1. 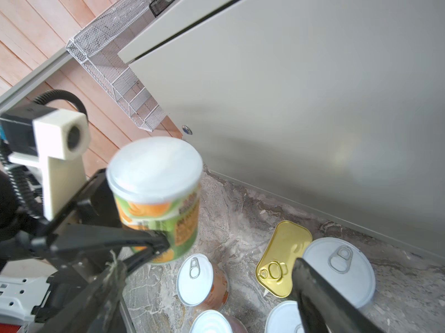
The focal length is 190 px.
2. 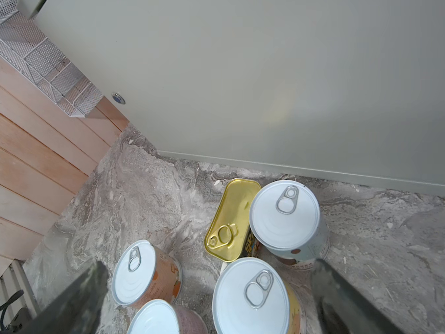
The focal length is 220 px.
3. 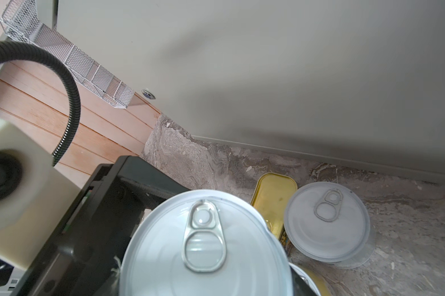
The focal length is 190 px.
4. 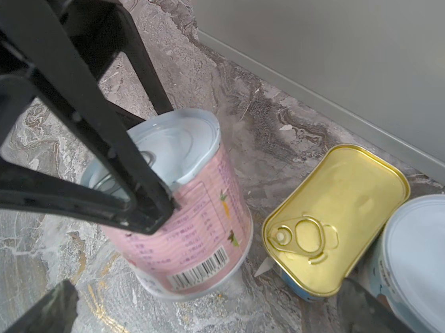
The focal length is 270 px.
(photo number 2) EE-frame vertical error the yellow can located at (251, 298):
12 centimeters down.
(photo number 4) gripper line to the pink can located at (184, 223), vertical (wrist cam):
1 centimeter up.
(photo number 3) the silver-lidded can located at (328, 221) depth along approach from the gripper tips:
8 centimeters.
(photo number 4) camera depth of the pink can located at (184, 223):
11 centimeters.
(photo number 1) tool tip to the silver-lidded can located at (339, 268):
22 centimeters.
